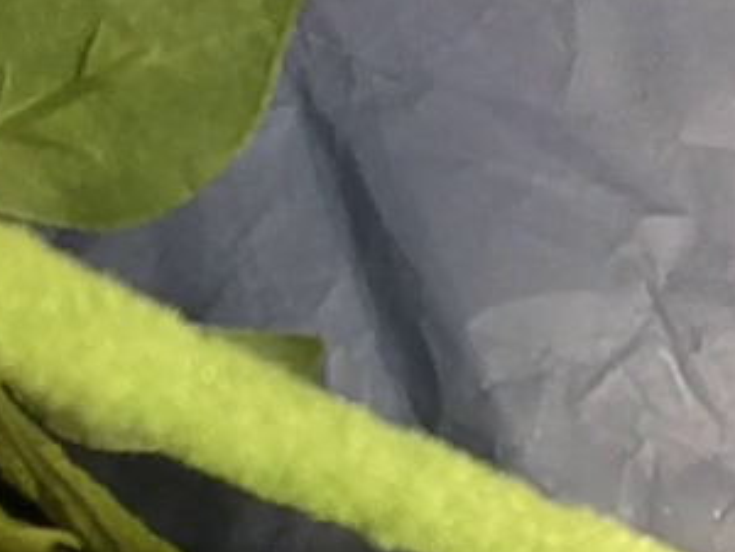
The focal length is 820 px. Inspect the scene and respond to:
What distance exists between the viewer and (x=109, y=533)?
8.3 centimetres

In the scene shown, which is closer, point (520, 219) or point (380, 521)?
point (380, 521)

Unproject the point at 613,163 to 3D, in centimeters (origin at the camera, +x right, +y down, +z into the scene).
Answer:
(3.8, -1.8, 12.4)

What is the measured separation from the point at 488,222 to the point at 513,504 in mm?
43

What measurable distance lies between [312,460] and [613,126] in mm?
77

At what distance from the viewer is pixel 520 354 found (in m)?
0.110

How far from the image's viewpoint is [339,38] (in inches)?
4.62

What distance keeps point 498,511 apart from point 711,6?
106mm

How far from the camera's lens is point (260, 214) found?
0.108 meters

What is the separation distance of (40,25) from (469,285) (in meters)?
0.068

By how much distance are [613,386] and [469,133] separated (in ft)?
0.138

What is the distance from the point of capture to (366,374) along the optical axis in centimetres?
10.7

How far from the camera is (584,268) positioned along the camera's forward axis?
0.117 m

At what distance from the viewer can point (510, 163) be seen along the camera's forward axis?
0.390 feet

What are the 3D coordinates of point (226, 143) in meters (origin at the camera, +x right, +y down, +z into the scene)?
(-0.019, -0.017, 0.107)

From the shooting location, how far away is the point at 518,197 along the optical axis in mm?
117

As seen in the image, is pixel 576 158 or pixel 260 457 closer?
pixel 260 457

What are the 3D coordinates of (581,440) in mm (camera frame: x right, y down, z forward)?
(30, 23, 110)

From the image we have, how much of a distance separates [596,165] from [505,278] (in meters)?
0.026

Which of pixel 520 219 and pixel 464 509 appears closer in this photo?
pixel 464 509

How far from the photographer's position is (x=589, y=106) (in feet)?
0.414
